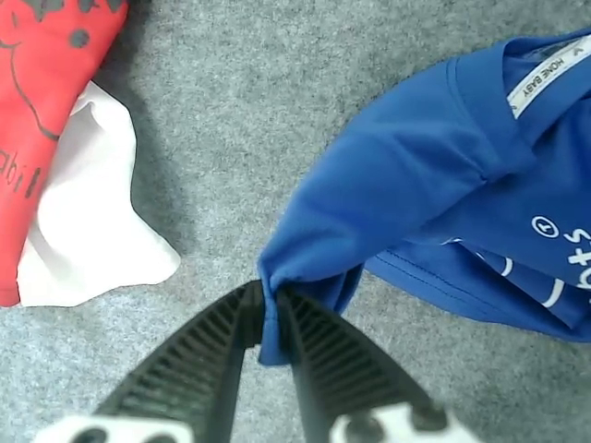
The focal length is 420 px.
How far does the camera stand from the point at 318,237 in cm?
13.7

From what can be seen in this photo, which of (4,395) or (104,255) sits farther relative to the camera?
(4,395)

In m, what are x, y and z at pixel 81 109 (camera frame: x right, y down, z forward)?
(-0.117, -0.062, 0.231)

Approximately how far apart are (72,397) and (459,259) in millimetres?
261

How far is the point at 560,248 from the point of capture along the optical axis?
0.175 m

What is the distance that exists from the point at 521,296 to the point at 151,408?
19.3 centimetres

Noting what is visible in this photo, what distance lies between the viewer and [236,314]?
0.113 metres

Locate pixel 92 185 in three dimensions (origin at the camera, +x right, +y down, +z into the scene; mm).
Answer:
(-111, -20, 231)

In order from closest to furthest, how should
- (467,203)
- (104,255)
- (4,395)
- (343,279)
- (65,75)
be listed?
(343,279) → (467,203) → (65,75) → (104,255) → (4,395)

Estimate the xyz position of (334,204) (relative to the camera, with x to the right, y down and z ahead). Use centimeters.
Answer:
(1.4, -0.6, 13.9)

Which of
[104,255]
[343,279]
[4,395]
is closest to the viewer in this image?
[343,279]

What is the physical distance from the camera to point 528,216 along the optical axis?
178 millimetres

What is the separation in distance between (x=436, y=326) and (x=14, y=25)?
28.3 cm

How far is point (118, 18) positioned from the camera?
0.217 m

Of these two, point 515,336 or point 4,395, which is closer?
point 515,336

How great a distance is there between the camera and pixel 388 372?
9.0 cm

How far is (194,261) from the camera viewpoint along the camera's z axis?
25.9 centimetres

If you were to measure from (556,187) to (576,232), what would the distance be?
20 mm

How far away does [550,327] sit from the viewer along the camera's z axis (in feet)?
0.684

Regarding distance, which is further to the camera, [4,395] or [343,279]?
[4,395]

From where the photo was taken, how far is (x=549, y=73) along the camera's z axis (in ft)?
0.607

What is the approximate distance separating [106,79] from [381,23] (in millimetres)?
162

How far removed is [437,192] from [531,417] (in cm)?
18.8
